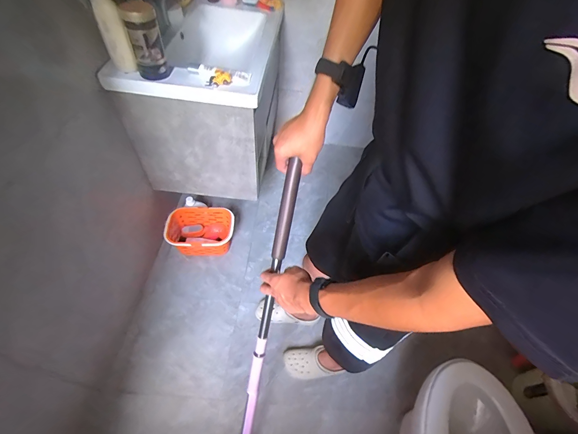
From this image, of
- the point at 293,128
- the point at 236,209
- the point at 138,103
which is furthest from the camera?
the point at 236,209

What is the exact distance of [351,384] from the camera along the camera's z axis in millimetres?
1164

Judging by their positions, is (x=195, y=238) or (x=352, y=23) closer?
(x=352, y=23)

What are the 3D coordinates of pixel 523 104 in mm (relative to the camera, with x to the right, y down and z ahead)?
(136, -65, 167)

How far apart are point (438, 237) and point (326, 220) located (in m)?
0.437

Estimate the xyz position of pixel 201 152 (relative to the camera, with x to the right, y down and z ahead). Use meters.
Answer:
(-0.351, -0.259, 1.255)

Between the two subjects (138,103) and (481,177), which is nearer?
(481,177)

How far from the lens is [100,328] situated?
118.2cm

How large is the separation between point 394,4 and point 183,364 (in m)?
1.387

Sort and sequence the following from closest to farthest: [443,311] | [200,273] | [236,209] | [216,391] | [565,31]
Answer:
[565,31] → [443,311] → [216,391] → [200,273] → [236,209]

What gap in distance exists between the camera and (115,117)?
1.140m

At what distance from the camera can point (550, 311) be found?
0.190m

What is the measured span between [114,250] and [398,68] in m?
1.277

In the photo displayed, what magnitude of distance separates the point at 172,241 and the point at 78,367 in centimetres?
57.8

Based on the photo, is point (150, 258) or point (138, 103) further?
point (150, 258)

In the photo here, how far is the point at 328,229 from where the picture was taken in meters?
0.721

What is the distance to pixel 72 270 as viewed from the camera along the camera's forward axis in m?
1.073

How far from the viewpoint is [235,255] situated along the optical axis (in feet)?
5.163

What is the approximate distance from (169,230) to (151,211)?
0.387 feet

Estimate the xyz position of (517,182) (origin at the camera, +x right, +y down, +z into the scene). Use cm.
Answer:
(14.6, -2.2, 18.3)

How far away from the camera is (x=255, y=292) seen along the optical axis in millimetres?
1465

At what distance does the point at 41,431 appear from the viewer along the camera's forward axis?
0.982m

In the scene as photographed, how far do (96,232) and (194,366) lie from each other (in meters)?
0.656
